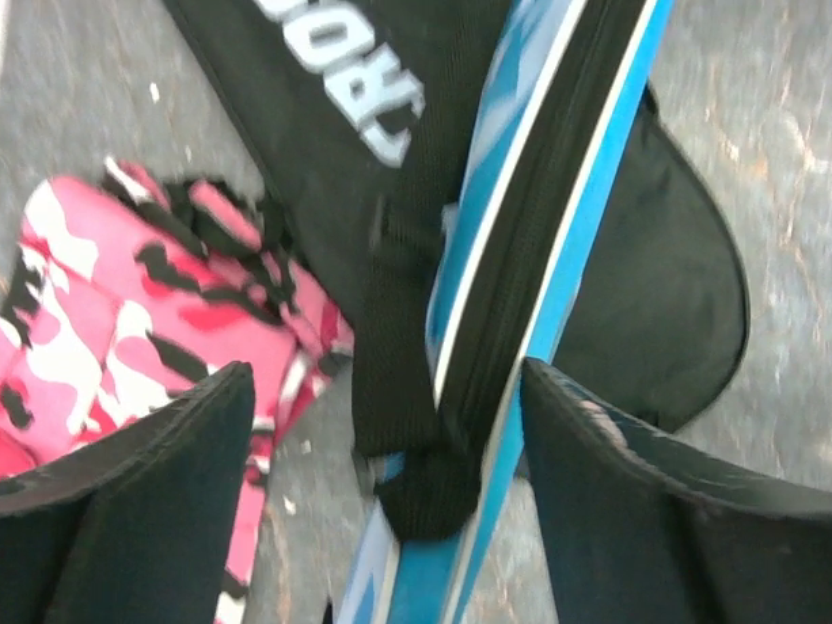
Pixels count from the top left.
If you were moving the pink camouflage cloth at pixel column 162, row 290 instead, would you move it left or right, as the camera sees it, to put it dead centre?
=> Right.
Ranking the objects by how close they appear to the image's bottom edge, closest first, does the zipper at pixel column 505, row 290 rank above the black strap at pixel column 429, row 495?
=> No.
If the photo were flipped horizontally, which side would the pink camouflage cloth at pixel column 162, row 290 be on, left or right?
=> Right.
